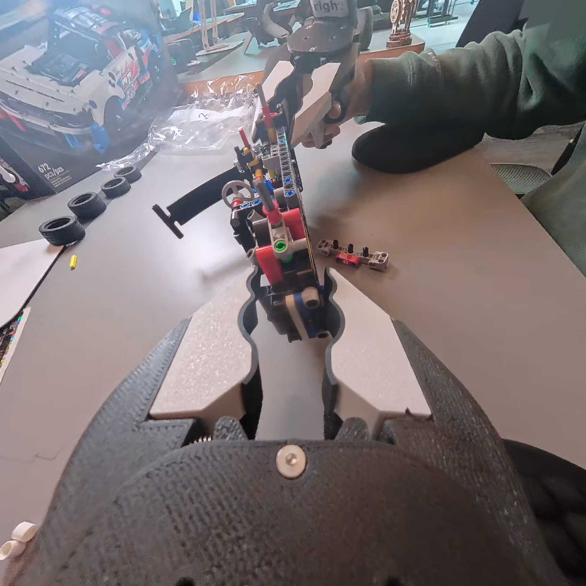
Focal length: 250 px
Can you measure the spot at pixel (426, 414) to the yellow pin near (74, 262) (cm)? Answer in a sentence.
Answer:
The spot at pixel (426, 414) and the yellow pin near (74, 262) sit about 39.9cm from each other.
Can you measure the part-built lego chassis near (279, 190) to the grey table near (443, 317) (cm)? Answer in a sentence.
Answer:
The part-built lego chassis near (279, 190) and the grey table near (443, 317) sit about 15.8cm from each other.
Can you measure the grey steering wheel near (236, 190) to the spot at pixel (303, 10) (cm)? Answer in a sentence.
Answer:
The grey steering wheel near (236, 190) and the spot at pixel (303, 10) sit about 110.0cm from each other.
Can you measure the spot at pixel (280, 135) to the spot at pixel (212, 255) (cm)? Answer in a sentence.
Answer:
The spot at pixel (280, 135) and the spot at pixel (212, 255) sit about 14.5cm from each other.
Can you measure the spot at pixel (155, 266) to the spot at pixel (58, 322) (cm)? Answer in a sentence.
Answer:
The spot at pixel (155, 266) and the spot at pixel (58, 322) sit about 10.5cm from each other.
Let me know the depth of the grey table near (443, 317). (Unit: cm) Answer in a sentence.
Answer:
The range from the camera to the grey table near (443, 317) is 19.5cm.
